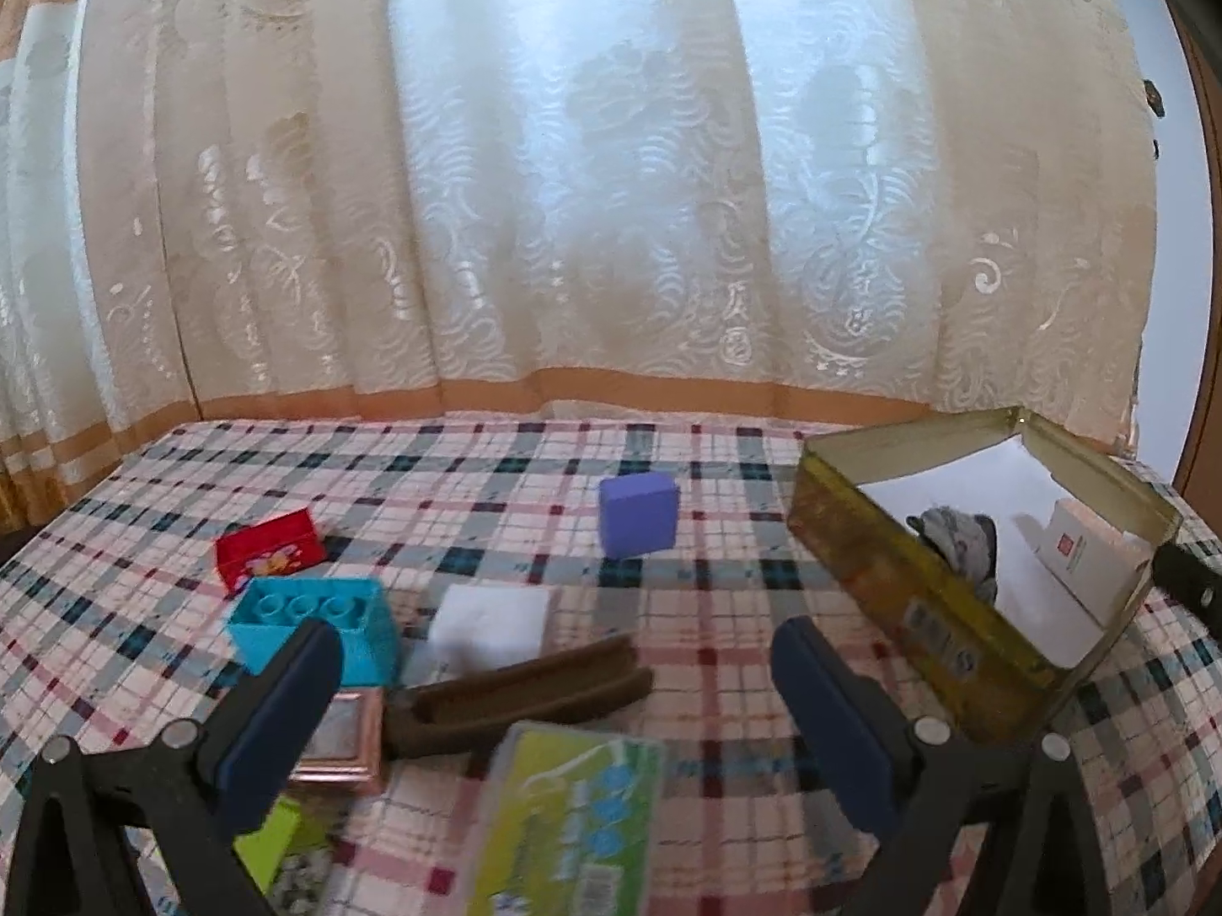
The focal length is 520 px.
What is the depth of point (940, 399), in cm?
36.0
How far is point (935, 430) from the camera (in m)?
0.295
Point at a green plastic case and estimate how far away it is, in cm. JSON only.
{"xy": [567, 833], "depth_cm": 11.8}
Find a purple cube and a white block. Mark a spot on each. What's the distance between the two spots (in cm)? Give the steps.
Purple cube: pixel (636, 512), depth ≈ 25.7 cm
White block: pixel (494, 623), depth ≈ 20.1 cm
Difference across the image ≈ 7.7 cm
Depth difference = 25.7 - 20.1 = 5.6 cm
Total distance = sqrt(difference across the image^2 + depth difference^2) = sqrt(7.7^2 + 5.6^2) = 9.5 cm
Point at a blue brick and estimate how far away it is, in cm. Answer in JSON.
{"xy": [372, 635], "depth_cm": 17.9}
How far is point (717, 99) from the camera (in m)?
0.267
